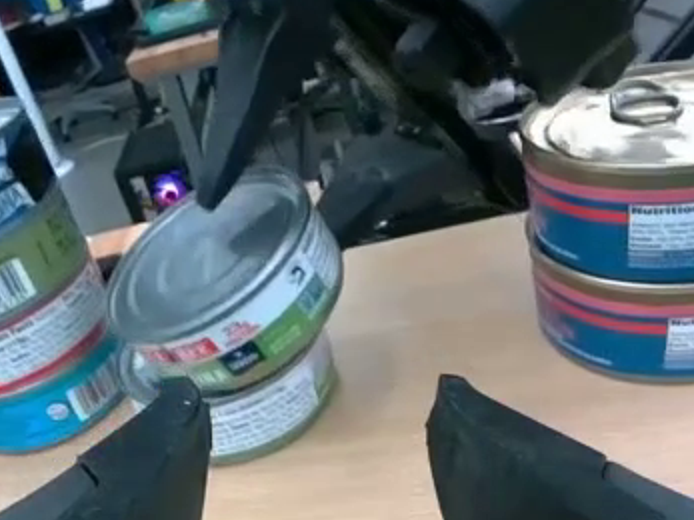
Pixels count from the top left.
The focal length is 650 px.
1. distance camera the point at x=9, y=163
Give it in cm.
Maybe 22.4 centimetres.
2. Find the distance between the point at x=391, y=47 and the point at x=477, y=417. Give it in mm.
It comes to 181 millimetres.
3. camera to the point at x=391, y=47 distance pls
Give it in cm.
24.2 centimetres from the camera.
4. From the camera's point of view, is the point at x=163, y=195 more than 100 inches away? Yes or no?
no
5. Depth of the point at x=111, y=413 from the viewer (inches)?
Roughly 10.9 inches.
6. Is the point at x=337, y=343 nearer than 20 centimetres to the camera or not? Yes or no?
no
